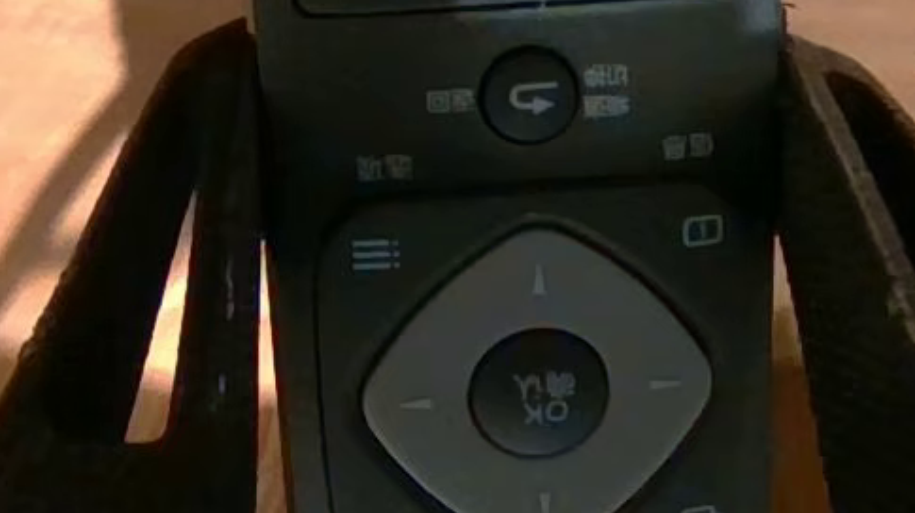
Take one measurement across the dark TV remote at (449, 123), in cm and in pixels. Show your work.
Actual size ≈ 4.4 cm
Edge pixels: (268, 124), (772, 122)
Size in the image = √((772 − 268)² + (124 − 122)²) = 504 px
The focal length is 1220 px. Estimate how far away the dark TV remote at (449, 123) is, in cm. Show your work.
Depth = focal length × actual size ÷ size in the image = 1220 × 4.4 ÷ 504 = 10.7 cm
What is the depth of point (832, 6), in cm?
15.8
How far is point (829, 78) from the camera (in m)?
0.10
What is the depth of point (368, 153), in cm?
10.5
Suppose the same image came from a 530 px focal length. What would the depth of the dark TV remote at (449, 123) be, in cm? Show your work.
Depth = focal length × actual size ÷ size in the image = 530 × 4.4 ÷ 504 = 4.6 cm
